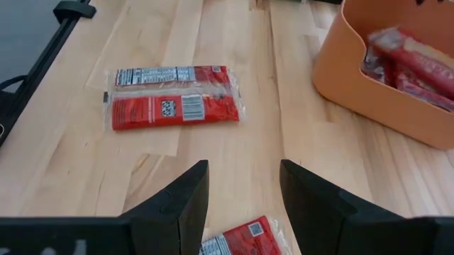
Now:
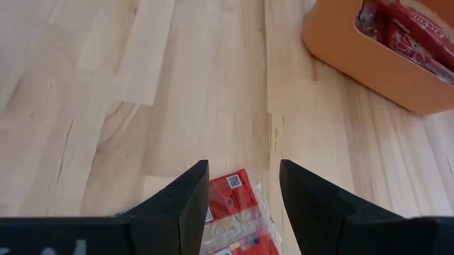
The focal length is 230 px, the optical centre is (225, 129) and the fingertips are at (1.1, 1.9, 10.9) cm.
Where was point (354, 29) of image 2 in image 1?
[360, 73]
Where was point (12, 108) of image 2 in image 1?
[53, 167]
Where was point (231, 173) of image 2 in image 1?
[252, 221]
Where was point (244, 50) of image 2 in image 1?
[258, 98]
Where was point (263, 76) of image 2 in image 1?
[278, 121]
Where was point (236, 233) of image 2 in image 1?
out of view
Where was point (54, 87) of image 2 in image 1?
[89, 144]
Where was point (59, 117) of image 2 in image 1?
[92, 172]
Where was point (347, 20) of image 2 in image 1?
[353, 66]
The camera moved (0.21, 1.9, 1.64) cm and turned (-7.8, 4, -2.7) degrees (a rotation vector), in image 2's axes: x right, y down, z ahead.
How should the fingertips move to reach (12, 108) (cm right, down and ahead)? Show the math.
Same point in image 1: (53, 167)
Lens distortion: small
Without the rotation = (53, 167) rotated by (7.8, -4, 2.7) degrees = (28, 128)
Shift in y = 128 - 108 = 20 px
Pixels from centre = 128 - 129 = -1 px
Depth = (focal length * move down - pixels from centre * move ahead) / shift = (230 * 1.9 - (-1) * 1.64) / 20 = (437 - (-1.64)) / 20 = 438.64 / 20 = 21.9 cm
Right of the camera ~ -20.5 cm
Down from the camera ~ -2.0 cm
From the fingertips = (right, down, depth) - fingertips = (-20.5, -2.0, 21.9) - (1.1, 1.9, 10.9) = (-21.6, -3.9, 11.0) cm
Between the fingers? no
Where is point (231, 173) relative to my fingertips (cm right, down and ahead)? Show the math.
Same point in image 1: (252, 221)
Lens distortion: small
Without the rotation = (252, 221) rotated by (7.8, -4, 2.7) degrees = (232, 187)
Shift in y = 187 - 173 = 14 px
Pixels from centre = 187 - 129 = 58 px
Depth = (focal length * move down - pixels from centre * move ahead) / shift = (230 * 1.9 - 58 * 1.64) / 14 = (437 - 95.12) / 14 = 341.88 / 14 = 24.4 cm
Right of the camera = (x - centre x) * depth / focal length = (231 - 225) * 24.4 / 230 = 0.6 cm
Down from the camera = (y - centre y) * depth / focal length = (173 - 129) * 24.4 / 230 = 4.7 cm
From the fingertips = (right, down, depth) - fingertips = (0.6, 4.7, 24.4) - (1.1, 1.9, 10.9) = (-0.5, 2.8, 13.5) cm
Between the fingers? no
